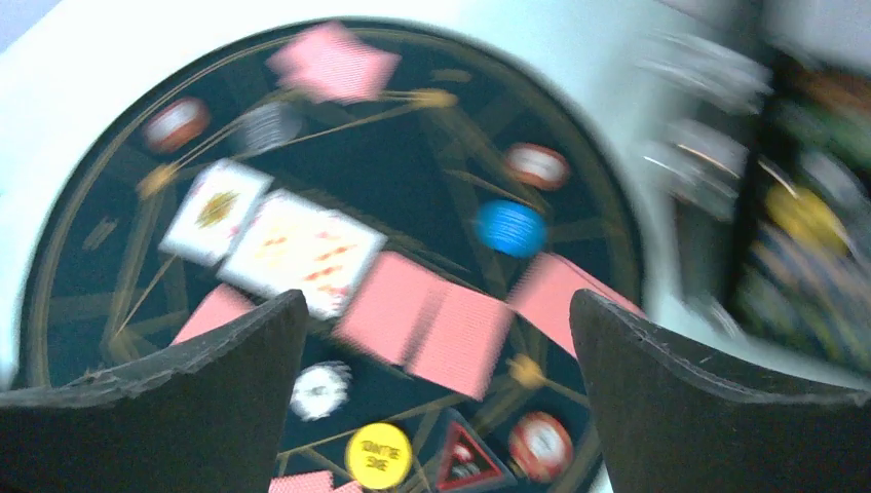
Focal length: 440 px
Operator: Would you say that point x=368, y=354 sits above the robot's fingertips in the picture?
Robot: no
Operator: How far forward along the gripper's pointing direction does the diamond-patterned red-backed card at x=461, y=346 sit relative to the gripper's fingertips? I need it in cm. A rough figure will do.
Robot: 10cm
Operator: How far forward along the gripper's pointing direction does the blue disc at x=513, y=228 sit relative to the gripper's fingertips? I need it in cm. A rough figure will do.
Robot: 20cm
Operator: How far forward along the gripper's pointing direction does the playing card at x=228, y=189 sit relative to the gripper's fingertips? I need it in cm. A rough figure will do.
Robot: 25cm
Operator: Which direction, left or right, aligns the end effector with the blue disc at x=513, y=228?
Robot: right
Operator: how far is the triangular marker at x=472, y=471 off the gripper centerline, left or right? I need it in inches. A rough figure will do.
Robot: 1in to the right
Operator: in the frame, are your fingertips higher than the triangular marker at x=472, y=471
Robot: yes
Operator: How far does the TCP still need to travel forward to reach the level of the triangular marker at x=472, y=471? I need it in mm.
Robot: 5mm
